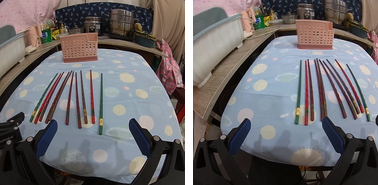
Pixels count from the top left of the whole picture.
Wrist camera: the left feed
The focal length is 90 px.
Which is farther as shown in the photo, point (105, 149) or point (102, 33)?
point (102, 33)

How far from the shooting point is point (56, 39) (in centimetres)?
91.1

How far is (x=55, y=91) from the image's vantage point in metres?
0.288

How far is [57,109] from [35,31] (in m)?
0.812

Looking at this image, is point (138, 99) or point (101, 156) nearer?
point (101, 156)

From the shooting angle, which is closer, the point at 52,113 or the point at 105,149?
the point at 105,149

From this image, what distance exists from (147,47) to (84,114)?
2.964 feet

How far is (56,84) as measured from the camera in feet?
1.016

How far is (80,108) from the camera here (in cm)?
23.4

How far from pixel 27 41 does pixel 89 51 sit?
63.0 centimetres

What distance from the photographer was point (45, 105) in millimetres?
241

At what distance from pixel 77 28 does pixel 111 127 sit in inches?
41.98

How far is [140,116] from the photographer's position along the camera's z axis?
0.205 meters

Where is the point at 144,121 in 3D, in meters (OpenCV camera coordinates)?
(0.135, 0.075, 0.192)

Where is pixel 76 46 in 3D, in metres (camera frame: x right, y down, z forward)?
(-0.081, -0.224, 0.387)

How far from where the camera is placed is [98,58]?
1.503ft

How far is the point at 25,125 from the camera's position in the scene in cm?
18.9
